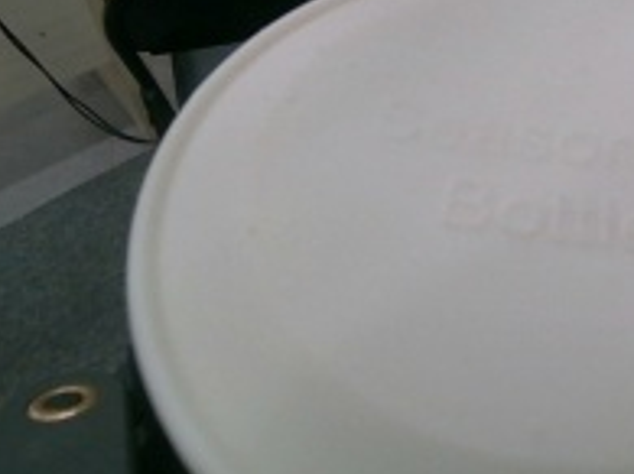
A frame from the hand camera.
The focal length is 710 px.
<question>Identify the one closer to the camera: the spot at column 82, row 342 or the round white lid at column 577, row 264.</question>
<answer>The round white lid at column 577, row 264.</answer>
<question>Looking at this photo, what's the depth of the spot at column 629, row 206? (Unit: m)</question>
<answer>0.074 meters.</answer>
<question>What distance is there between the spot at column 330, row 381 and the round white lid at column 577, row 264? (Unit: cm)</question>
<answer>2.8 centimeters.</answer>
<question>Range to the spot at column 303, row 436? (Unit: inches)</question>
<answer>2.6 inches.</answer>
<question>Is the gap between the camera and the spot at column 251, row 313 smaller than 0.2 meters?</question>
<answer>Yes.</answer>
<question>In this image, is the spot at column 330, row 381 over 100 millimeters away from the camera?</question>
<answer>No.</answer>
